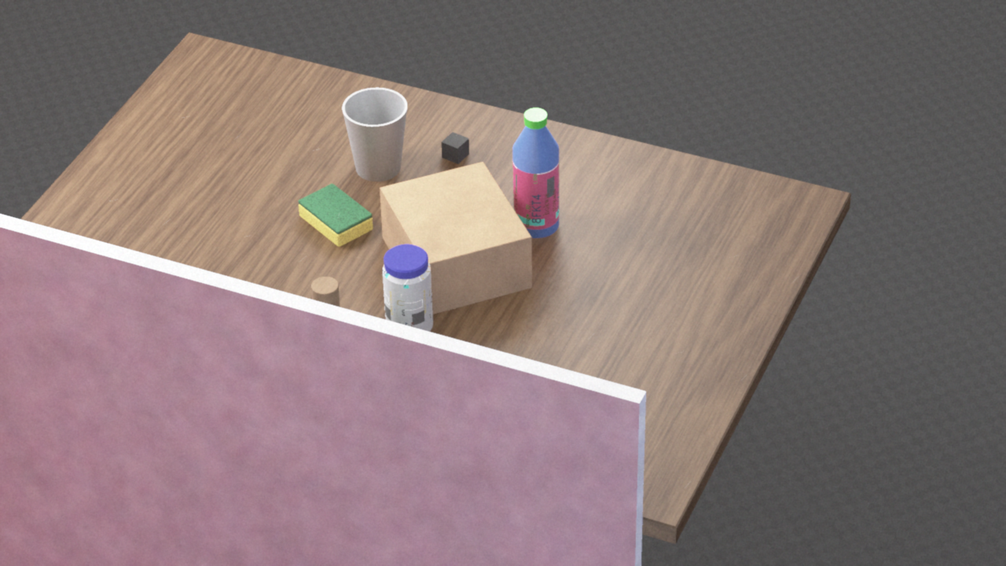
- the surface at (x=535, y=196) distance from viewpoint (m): 3.5
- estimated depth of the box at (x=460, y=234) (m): 3.4
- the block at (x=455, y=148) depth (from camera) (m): 3.6
